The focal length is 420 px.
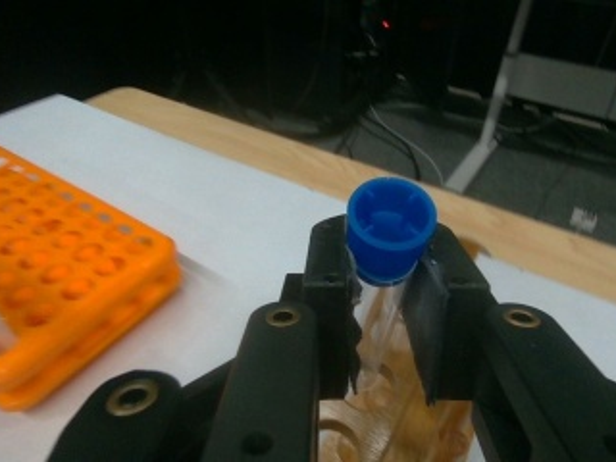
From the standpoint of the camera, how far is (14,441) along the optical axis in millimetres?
238

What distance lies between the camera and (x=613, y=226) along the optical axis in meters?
1.305

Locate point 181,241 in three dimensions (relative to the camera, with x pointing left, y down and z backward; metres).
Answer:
(0.104, 0.009, -0.357)

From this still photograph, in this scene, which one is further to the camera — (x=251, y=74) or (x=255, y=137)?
(x=251, y=74)

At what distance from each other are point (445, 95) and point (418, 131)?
26.8 cm

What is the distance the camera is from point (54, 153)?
1.528ft

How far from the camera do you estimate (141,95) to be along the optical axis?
62.1 centimetres

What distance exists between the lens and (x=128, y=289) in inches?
10.35

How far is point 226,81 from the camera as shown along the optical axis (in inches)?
63.66

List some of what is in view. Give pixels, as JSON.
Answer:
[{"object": "clear blue-capped tube", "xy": [389, 247]}]

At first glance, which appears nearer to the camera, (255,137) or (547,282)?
(547,282)

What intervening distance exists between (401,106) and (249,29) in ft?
2.750

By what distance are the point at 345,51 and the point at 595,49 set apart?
938 mm

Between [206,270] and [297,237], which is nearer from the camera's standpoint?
[206,270]

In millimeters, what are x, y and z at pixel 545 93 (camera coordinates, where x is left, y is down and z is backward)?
(-840, -487, -1416)

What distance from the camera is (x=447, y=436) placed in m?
0.215

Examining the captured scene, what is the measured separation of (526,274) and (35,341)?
1.081 ft

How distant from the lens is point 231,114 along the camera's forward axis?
1.630 m
